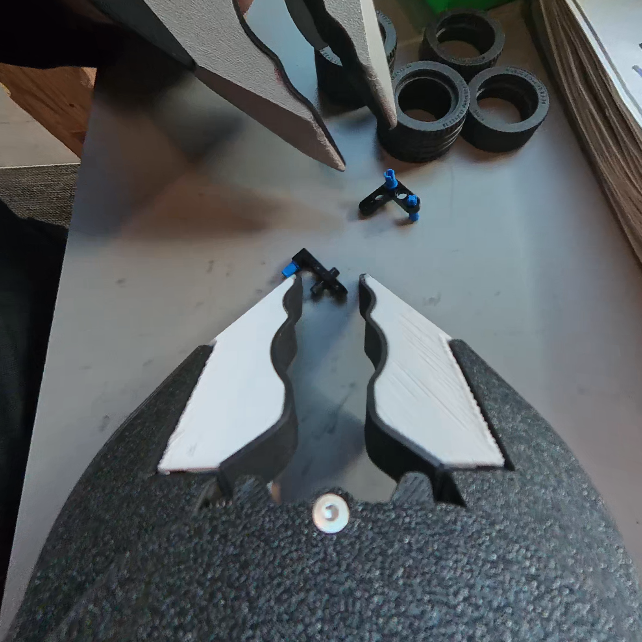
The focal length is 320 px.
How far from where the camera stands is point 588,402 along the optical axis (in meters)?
0.137

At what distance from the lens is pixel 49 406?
152 millimetres

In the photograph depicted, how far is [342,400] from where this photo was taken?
0.473 feet

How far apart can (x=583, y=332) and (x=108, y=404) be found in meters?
0.221

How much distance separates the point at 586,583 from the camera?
0.047 meters

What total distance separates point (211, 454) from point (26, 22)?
26.6cm

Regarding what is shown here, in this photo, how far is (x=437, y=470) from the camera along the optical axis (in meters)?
0.063

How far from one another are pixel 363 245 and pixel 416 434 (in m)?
0.110

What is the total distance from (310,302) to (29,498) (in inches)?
5.80

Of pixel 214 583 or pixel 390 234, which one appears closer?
pixel 214 583

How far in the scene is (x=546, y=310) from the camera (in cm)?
14.6

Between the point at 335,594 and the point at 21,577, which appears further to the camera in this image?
the point at 21,577

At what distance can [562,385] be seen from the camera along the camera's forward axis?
0.455ft

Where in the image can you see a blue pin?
[291,269]

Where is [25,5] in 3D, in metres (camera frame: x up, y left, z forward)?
(0.171, 0.159, 0.172)

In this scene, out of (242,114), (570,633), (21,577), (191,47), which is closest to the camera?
(570,633)

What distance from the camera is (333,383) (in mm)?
146

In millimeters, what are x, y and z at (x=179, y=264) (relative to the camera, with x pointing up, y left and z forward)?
(29, 71, 163)

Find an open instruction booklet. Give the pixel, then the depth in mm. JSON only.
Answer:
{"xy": [630, 104], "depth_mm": 135}
